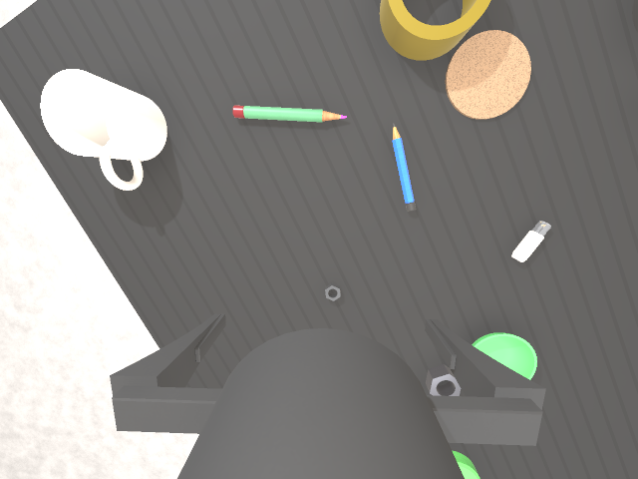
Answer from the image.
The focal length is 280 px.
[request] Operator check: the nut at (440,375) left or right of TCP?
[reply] right
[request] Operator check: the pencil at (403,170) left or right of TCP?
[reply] right
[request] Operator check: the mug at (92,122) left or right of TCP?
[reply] left
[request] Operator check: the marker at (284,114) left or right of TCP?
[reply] left
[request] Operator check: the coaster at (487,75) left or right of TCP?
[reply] right
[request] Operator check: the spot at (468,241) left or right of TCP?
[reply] right
